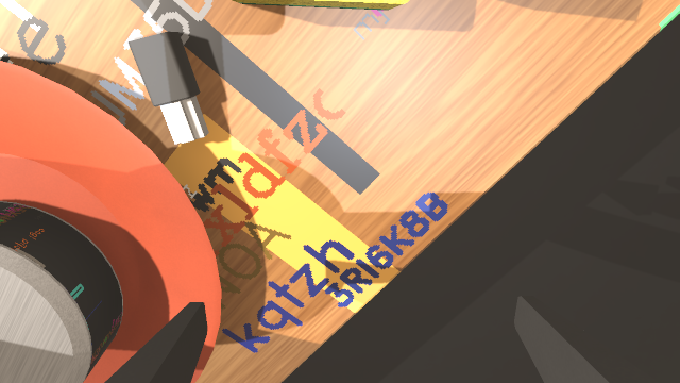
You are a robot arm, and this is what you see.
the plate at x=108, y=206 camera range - 0.17 metres
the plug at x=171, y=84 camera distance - 0.14 metres
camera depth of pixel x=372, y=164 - 0.17 metres
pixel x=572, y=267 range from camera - 1.06 metres
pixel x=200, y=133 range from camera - 0.15 metres
